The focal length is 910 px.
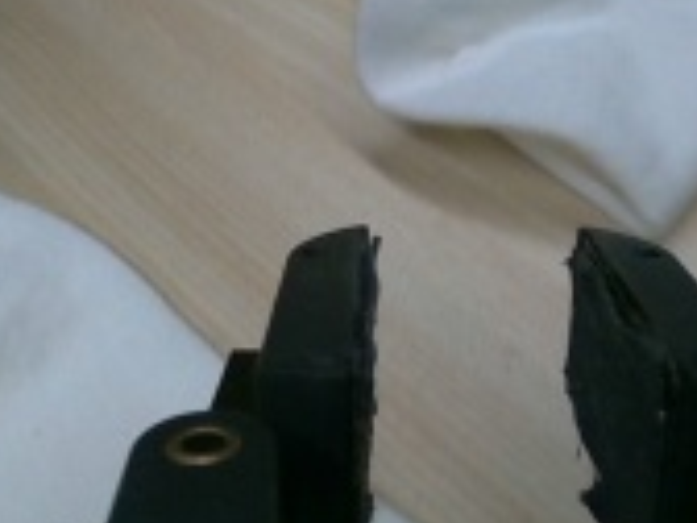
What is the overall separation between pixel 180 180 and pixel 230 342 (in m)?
0.040

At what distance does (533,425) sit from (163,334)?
0.071 m

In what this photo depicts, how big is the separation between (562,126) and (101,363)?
0.315ft

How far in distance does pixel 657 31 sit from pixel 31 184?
135 mm

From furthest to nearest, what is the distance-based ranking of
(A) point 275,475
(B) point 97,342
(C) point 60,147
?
(C) point 60,147, (B) point 97,342, (A) point 275,475

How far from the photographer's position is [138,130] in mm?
201

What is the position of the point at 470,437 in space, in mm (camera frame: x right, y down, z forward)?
(22, 31, 159)

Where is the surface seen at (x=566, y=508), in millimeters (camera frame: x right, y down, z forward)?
(37, 42, 152)

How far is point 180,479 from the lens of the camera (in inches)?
2.69

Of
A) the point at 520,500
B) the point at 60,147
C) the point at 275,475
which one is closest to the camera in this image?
the point at 275,475

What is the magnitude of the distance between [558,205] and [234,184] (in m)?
0.067

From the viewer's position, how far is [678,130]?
0.547 ft

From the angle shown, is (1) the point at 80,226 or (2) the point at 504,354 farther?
(1) the point at 80,226

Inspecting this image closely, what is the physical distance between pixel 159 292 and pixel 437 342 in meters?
0.056

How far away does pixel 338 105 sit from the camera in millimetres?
198

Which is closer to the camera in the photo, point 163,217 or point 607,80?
point 607,80

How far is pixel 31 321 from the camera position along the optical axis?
176mm

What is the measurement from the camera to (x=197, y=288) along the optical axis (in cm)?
18.1

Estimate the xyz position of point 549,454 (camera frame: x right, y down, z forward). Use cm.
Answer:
(3.5, 3.4, 15.6)

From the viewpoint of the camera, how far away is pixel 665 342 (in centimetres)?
7.4

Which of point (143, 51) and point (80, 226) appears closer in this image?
point (80, 226)

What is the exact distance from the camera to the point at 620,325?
0.081 metres

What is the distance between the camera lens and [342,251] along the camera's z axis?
0.095m
